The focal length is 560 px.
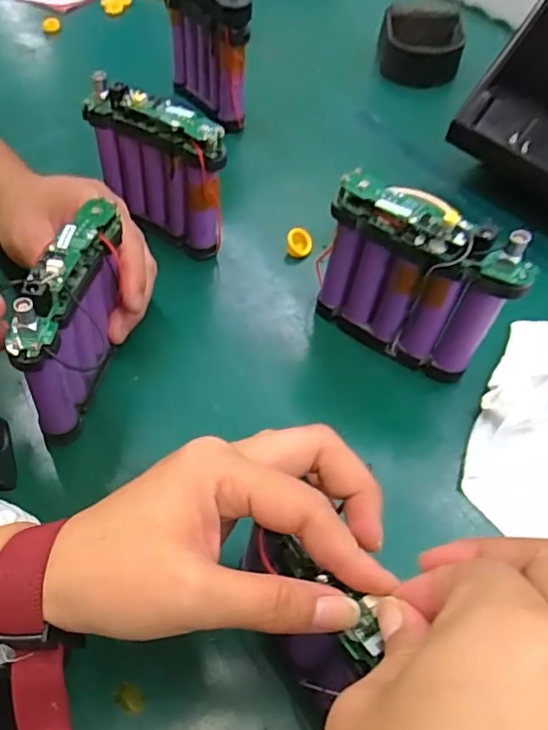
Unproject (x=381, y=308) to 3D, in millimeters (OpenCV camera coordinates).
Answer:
(63, -28, 385)

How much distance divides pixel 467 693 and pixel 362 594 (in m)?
0.083

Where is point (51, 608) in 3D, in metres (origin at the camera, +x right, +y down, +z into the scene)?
(-0.075, 0.084, 0.168)

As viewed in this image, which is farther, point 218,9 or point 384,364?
point 218,9

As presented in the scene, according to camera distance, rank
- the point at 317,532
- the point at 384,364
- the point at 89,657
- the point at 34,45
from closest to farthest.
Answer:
the point at 317,532 → the point at 89,657 → the point at 384,364 → the point at 34,45

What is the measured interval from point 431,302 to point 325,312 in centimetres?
8.1

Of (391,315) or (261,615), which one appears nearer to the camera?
(261,615)

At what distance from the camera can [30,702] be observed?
6.71 inches

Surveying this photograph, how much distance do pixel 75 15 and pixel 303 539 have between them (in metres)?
0.777

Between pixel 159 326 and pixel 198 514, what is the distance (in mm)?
247

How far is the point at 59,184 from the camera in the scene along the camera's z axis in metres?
0.377

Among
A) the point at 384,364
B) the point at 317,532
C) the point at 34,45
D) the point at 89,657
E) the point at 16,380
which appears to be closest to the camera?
the point at 317,532

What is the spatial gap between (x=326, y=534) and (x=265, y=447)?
0.137 feet

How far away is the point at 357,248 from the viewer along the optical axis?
0.376 m

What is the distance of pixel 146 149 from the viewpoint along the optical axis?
1.360 feet

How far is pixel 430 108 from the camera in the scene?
0.631 meters

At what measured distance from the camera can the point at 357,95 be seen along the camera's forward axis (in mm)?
649

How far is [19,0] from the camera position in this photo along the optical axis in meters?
0.776

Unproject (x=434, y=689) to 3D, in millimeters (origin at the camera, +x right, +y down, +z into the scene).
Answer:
(32, 67, 108)

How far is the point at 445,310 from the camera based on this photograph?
1.180ft

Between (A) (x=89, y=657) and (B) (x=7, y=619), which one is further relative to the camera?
(A) (x=89, y=657)

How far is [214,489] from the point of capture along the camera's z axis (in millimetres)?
180
